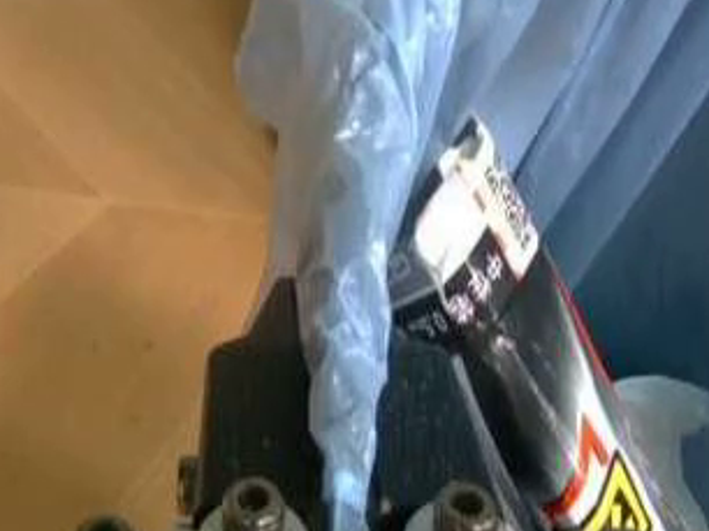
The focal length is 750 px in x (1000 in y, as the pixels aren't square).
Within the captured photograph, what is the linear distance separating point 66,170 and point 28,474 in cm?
19.3

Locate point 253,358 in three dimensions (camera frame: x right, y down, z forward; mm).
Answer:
(-16, 11, 114)

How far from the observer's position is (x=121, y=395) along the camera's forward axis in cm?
49.2

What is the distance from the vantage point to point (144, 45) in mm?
654

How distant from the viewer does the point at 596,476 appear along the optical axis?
153 millimetres

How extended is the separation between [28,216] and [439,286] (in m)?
0.462

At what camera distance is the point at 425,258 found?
144 mm

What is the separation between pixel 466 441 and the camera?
0.113 metres

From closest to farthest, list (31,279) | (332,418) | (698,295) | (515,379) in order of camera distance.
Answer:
(332,418)
(515,379)
(698,295)
(31,279)

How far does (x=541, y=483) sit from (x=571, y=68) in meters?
0.078

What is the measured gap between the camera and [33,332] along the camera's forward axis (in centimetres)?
48.7

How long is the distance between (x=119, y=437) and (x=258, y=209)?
0.646 ft

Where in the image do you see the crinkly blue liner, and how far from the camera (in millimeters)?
[334,297], 106 millimeters

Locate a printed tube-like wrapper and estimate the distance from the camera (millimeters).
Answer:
(520, 346), 151 millimeters

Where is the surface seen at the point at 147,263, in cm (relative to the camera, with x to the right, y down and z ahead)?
(-15.6, -0.1, 54.9)

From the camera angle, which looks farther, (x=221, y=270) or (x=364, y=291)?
(x=221, y=270)

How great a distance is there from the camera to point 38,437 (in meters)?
0.456

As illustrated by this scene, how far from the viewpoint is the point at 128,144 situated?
0.595m

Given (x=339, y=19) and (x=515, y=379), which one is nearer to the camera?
(x=339, y=19)
